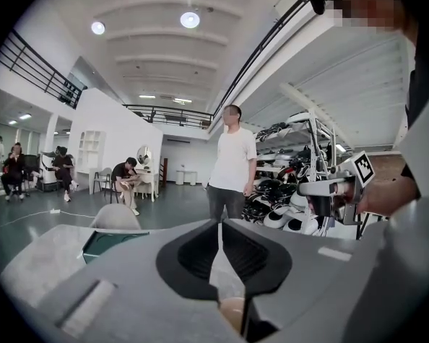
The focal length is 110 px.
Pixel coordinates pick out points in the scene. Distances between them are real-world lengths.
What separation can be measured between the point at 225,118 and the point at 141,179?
2.815 m

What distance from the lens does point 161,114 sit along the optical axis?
5007 millimetres

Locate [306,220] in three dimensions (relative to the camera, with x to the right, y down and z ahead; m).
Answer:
(0.816, 0.450, 0.762)

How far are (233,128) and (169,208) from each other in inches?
97.84

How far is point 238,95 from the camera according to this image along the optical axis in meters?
2.041

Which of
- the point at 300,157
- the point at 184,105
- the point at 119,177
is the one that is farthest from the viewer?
the point at 184,105

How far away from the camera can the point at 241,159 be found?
115.9 centimetres

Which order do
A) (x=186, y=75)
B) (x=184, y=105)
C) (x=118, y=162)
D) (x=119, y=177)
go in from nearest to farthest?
(x=119, y=177)
(x=118, y=162)
(x=186, y=75)
(x=184, y=105)

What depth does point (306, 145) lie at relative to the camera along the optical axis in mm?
1330

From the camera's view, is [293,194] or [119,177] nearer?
[293,194]

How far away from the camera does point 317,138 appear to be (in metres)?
0.977

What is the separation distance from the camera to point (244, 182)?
1.161m

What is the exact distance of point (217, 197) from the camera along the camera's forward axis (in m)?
1.239

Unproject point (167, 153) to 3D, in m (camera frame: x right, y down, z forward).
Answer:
(-2.483, -0.945, 5.527)

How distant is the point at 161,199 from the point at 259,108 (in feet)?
12.587

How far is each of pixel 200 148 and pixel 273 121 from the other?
12.971 ft

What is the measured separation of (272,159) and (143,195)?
3.748 metres

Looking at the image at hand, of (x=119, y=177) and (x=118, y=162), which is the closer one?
(x=119, y=177)

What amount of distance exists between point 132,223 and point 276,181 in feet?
5.830

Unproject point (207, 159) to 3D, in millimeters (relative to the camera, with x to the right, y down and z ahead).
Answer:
(-428, -689, 6065)

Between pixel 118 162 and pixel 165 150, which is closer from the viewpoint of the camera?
pixel 118 162

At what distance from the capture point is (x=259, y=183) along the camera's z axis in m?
1.679

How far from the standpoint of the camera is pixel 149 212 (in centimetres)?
226.3
